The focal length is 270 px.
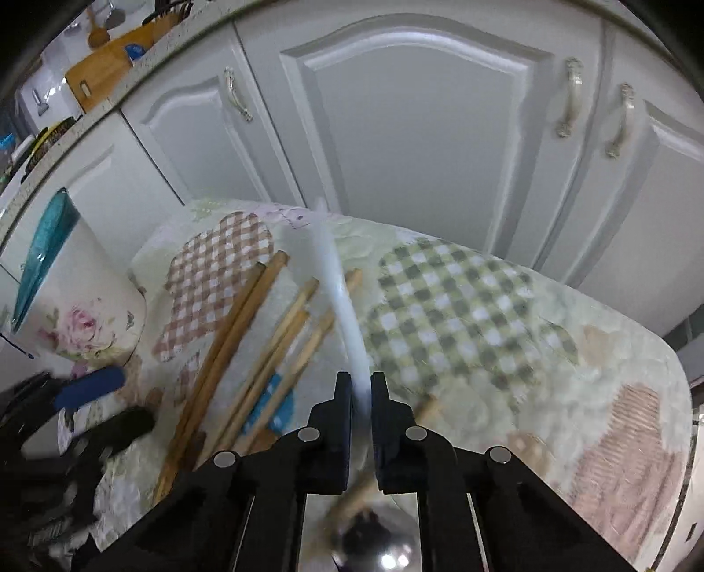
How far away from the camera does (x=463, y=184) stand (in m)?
0.33

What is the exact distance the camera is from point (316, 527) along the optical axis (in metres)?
0.10

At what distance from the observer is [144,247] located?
25.5 cm

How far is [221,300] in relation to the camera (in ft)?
0.58

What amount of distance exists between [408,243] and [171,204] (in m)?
0.76

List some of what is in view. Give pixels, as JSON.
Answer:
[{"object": "white spoon", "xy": [339, 282]}]

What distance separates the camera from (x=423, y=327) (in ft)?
0.45

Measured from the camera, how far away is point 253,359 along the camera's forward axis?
14.9 cm

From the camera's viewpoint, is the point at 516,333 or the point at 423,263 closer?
the point at 516,333

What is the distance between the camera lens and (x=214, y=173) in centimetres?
48.9

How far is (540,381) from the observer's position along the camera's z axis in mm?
109

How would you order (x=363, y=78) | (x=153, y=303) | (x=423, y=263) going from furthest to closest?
(x=363, y=78) > (x=153, y=303) > (x=423, y=263)

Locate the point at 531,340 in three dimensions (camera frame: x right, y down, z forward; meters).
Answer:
(0.092, 0.015, 0.119)

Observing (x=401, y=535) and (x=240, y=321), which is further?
(x=240, y=321)

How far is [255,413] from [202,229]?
7.57 inches

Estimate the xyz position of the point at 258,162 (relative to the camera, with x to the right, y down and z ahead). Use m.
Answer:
(-0.181, -0.278, 0.428)

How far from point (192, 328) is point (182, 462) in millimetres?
95

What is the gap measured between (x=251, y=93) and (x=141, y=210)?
0.48 m
